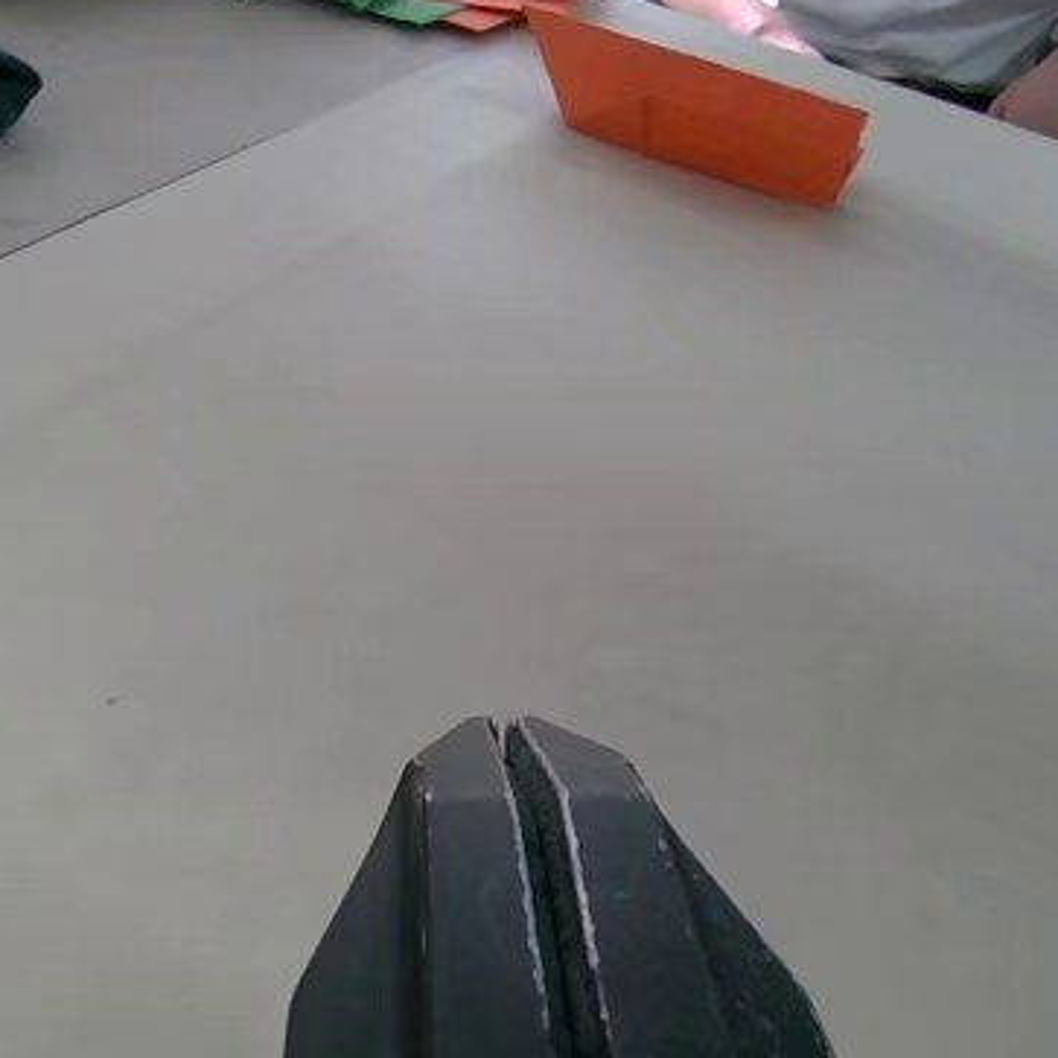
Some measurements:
1. What does the orange wedge located at column 692, row 112 measure lengthwise?
Best guess, 12.9 centimetres.
